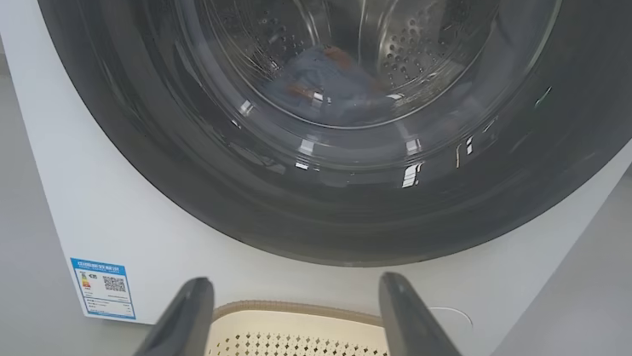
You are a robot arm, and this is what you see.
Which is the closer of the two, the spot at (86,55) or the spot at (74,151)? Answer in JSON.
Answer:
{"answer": "spot at (86,55)"}
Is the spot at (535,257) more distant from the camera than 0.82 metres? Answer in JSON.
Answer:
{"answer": false}
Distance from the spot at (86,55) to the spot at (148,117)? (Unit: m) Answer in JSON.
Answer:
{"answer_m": 0.064}
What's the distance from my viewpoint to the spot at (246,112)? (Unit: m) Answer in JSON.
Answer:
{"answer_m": 0.384}
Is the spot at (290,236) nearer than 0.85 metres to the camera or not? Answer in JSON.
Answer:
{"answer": true}
